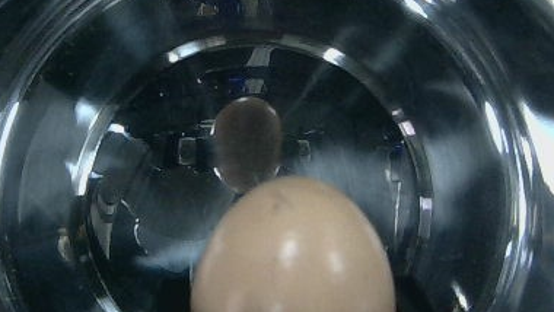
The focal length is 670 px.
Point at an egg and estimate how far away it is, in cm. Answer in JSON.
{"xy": [292, 292], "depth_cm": 12.1}
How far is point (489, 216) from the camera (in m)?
0.230
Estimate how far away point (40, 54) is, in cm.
21.9
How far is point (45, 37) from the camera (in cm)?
21.6
